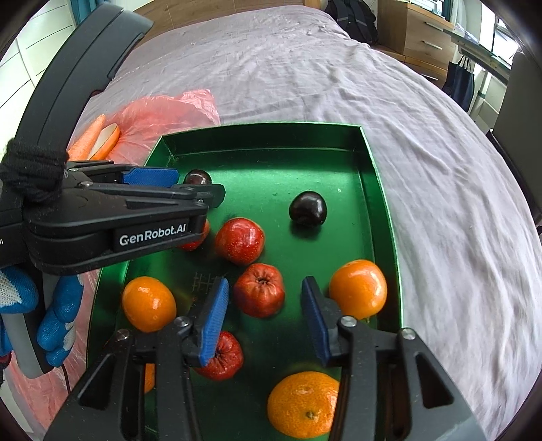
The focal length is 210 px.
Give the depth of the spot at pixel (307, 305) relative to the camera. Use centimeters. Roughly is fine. 10 cm from the camera.
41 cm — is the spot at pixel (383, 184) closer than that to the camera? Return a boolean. True
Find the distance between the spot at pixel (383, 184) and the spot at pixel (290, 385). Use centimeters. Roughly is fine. ~18 cm
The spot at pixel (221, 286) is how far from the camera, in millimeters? Approximately 110 mm.
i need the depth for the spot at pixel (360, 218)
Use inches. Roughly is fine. About 6 in.
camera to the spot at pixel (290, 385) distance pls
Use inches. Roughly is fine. 3 in.
